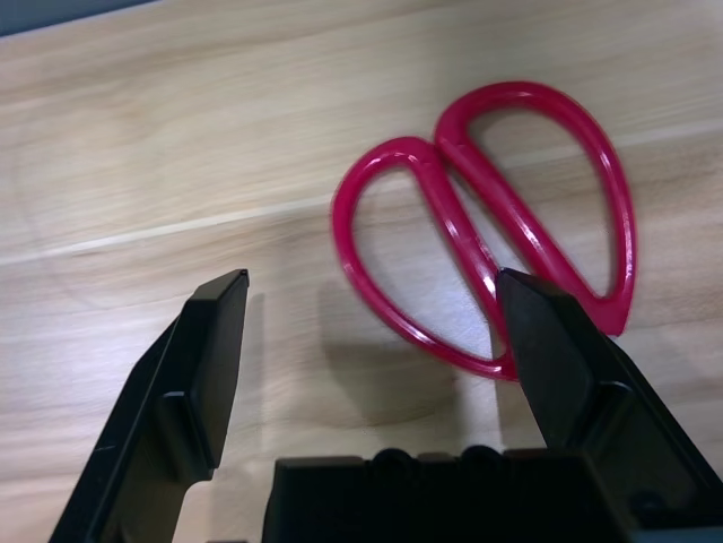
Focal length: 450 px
<question>From where this photo was taken, how far away is the spot at pixel x=6, y=209? Tell me briefly.</question>
<answer>17.0cm, roughly.</answer>
<question>For the log: distance between the spot at pixel x=202, y=460 and the spot at pixel x=501, y=360? Tell me briefly.</question>
<answer>About 8.8cm, straight-line.</answer>
<question>In this picture, how far from the camera is the spot at pixel x=202, y=460? Tell me briefly.</question>
<answer>Looks like 8.7cm.</answer>
<question>From where this photo was taken, how far away is the spot at pixel x=423, y=421? Tell me briefly.</question>
<answer>Looks like 13.5cm.</answer>
